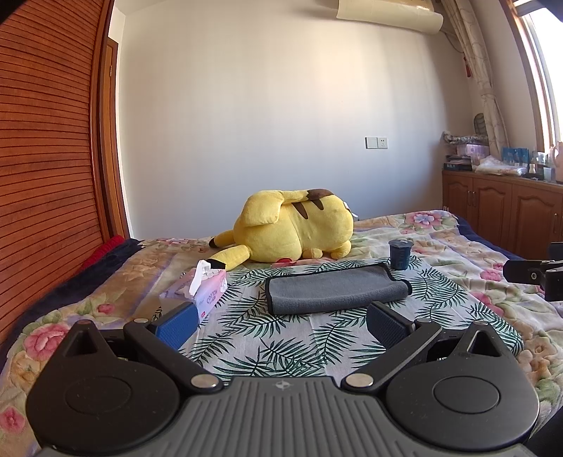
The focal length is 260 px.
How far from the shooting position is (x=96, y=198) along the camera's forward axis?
2.530 ft

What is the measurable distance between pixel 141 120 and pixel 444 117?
7.738ft

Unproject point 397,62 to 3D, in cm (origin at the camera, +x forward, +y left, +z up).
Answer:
(151.9, -86.3, 139.0)

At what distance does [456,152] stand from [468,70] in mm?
808

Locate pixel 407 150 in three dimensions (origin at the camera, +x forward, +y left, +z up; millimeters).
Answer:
(1717, -918, 695)

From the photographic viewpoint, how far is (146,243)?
0.98m

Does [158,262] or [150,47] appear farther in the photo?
[150,47]

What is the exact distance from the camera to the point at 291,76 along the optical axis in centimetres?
156.3

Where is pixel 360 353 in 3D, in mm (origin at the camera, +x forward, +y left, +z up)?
(356, -113, -165)

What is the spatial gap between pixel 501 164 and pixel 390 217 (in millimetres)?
1010

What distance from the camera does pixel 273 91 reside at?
1.59 m

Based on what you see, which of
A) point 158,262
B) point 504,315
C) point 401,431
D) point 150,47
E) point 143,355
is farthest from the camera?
point 150,47

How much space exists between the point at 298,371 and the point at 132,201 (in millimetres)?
1939

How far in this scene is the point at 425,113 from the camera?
163.3 cm

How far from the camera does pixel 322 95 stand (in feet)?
5.28

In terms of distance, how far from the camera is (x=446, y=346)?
3.11 inches

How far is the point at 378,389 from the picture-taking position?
0.06m

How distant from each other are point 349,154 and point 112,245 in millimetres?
1561

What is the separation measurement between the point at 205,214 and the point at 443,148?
1.91 m

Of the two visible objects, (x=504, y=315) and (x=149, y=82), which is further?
(x=149, y=82)

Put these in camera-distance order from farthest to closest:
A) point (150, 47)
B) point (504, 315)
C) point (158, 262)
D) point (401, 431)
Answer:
1. point (150, 47)
2. point (158, 262)
3. point (504, 315)
4. point (401, 431)

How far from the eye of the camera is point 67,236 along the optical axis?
0.61 metres
